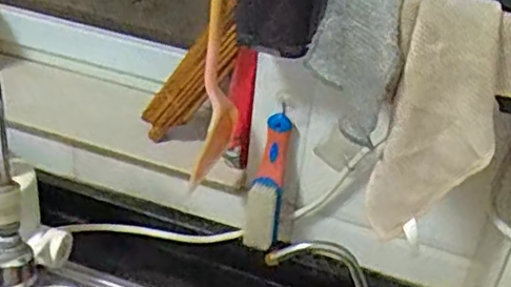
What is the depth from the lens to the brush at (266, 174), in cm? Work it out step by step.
Opposite edges: (278, 111), (258, 250)
Real size across the view ≈ 15.7 cm
Apparent size = √((278 − 258)² + (250 − 111)²) = 140 px
Focal length ≈ 650 px
Distance = focal length × real size / apparent size = 650 × 15.7 / 140 = 72.9 cm
